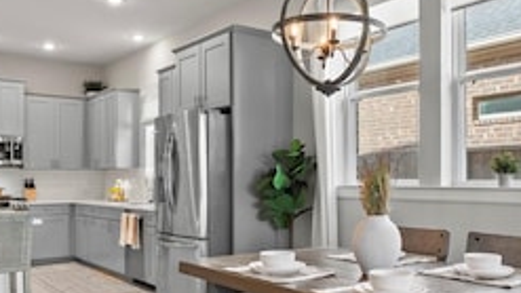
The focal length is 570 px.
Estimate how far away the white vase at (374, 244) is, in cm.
227.1
